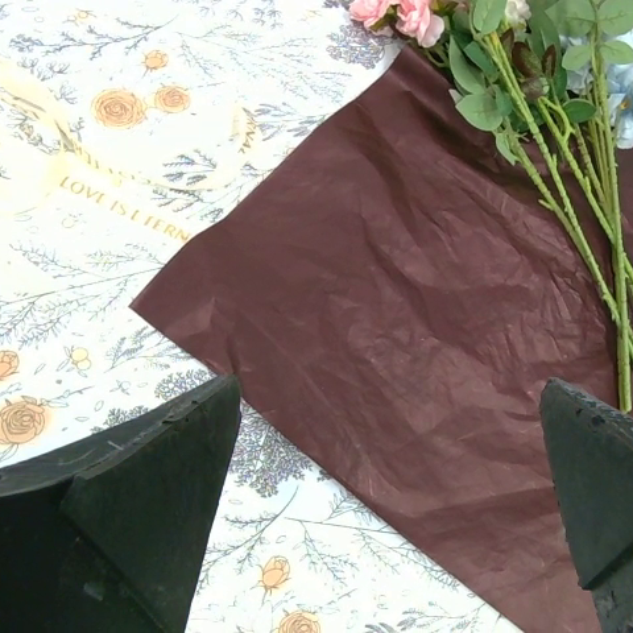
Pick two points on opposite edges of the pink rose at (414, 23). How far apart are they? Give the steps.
Real size ≈ 4.0 cm
Opposite edges: (397, 23), (443, 23)
Size in pixels = 443 - 397 = 46 px
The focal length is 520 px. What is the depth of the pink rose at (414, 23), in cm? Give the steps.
Distance from the camera = focal length × real size / size in pixels = 520 × 4.0 / 46 = 45.2 cm
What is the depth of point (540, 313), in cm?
43.1
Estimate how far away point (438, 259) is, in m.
0.42
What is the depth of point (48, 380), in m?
0.33
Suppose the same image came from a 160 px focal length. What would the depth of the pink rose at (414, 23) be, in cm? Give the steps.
Distance from the camera = focal length × real size / size in pixels = 160 × 4.0 / 46 = 13.9 cm
